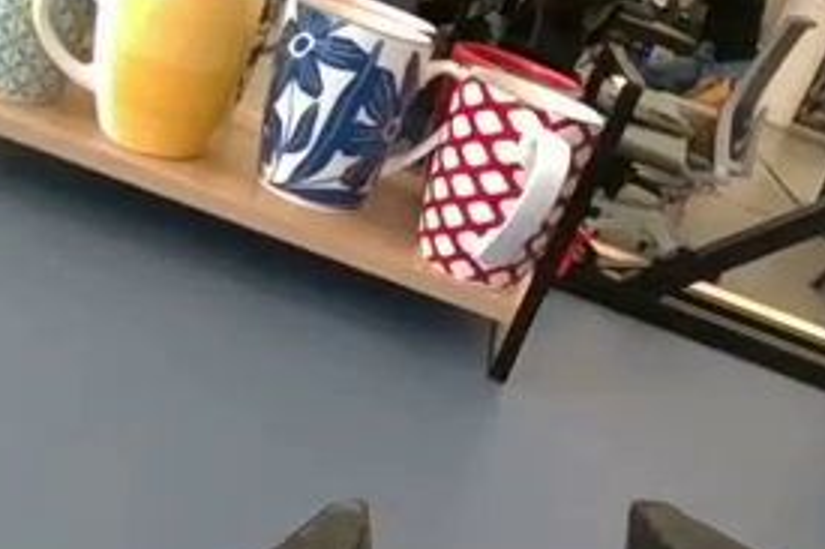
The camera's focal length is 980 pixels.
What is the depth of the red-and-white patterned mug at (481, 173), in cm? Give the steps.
Actual size: about 10.8 cm
Opposite edges: (437, 266), (526, 82)
Size in the image = sqrt((526 - 437)^2 + (266 - 82)^2) = 204 px
Distance from the camera = focal length * actual size / size in the image = 980 * 10.8 / 204 = 51.9 cm
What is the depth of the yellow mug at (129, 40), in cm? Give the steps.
Actual size: about 11.7 cm
Opposite edges: (31, 8), (241, 78)
Size in the image = sqrt((241 - 31)^2 + (78 - 8)^2) = 221 px
Distance from the camera = focal length * actual size / size in the image = 980 * 11.7 / 221 = 51.9 cm
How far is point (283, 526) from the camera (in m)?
0.365
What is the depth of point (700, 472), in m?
0.527
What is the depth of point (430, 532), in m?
0.392
